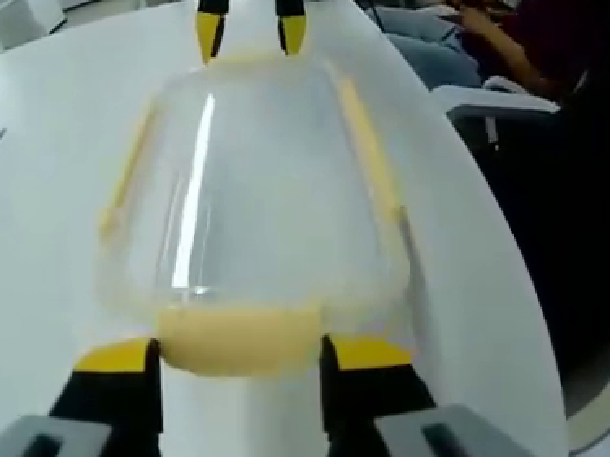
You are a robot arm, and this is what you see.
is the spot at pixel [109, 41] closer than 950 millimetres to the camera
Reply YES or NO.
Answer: YES
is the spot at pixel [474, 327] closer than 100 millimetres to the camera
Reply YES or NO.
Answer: NO
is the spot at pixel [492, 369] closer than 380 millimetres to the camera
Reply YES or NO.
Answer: YES
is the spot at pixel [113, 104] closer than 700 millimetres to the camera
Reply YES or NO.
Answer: YES
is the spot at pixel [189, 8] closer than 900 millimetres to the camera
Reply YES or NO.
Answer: YES
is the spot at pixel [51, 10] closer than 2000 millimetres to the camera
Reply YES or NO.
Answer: NO
